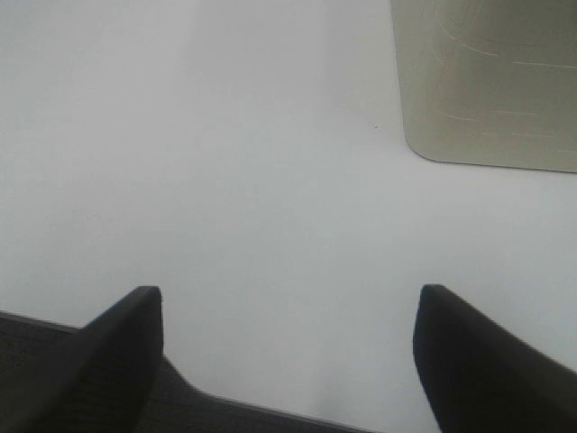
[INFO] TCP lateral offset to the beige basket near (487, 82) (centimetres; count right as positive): 14.8
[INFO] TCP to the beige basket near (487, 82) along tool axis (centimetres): 23.2
